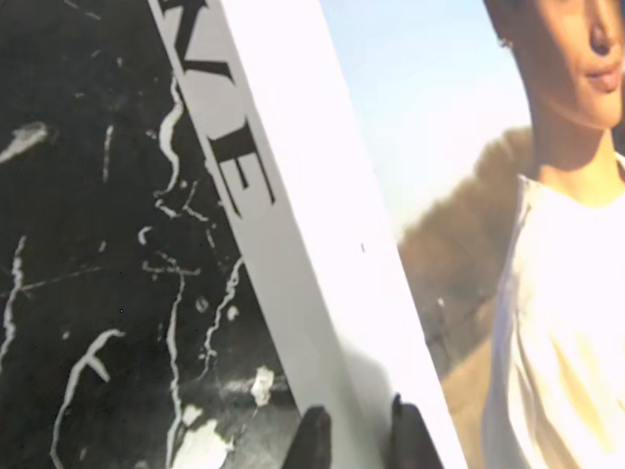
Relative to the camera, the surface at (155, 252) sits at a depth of one hundred seventeen millimetres.
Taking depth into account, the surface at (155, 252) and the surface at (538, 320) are ninety-three millimetres apart.
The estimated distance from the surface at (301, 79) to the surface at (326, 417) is fifty-eight millimetres.
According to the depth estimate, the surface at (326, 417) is ninety-six millimetres from the camera.
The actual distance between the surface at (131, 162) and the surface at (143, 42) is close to twenty-five millimetres.
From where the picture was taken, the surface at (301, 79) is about ninety-seven millimetres away.
